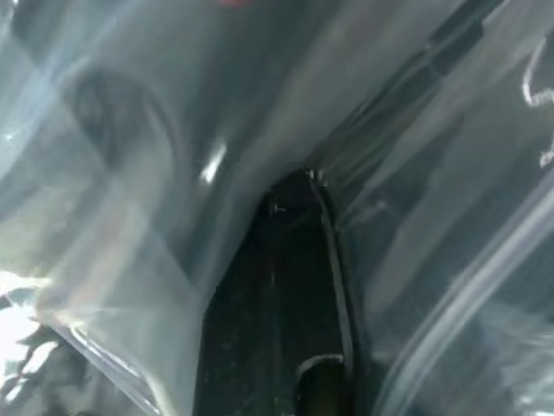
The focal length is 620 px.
From the camera, how far is the surface at (219,329)?
Answer: ~68 mm
From the camera, how far is the surface at (343,284)?
Answer: ~73 mm
From the camera, how far is the surface at (391,92)?
Answer: ~83 mm
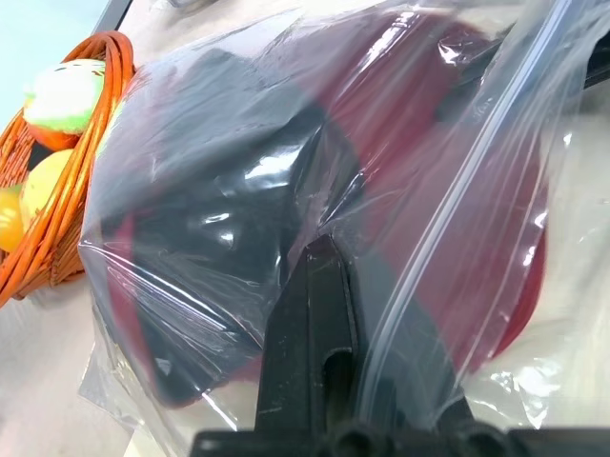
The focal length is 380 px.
From the camera, how far is the surface at (475,389)?
Answer: ~130 mm
From the camera, how far is the surface at (594,160)?
Answer: ~140 mm
From the camera, how far is the surface at (268,334)?
Answer: ~68 mm
